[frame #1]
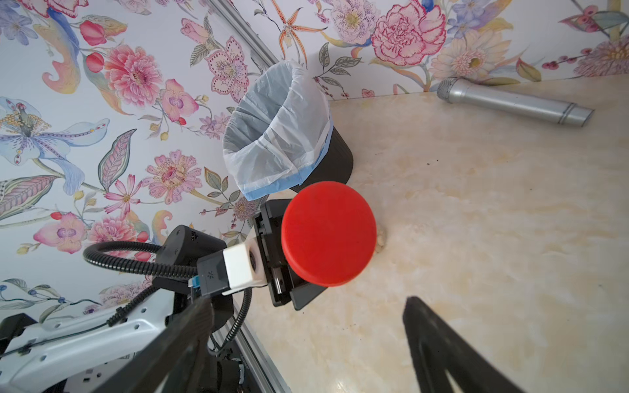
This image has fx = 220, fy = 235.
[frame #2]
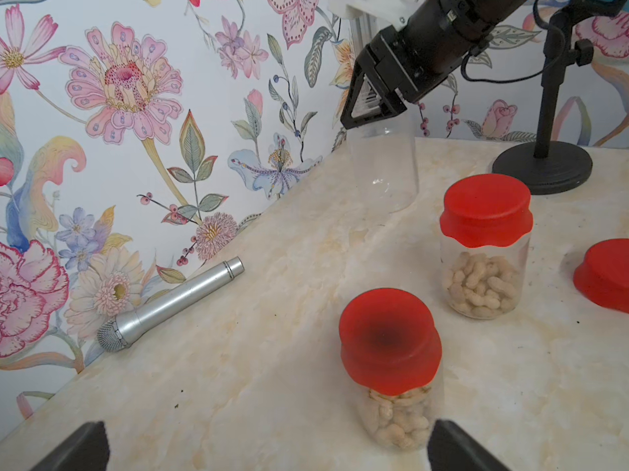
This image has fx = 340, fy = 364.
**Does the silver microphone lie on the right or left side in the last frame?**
left

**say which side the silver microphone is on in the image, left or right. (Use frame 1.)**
right

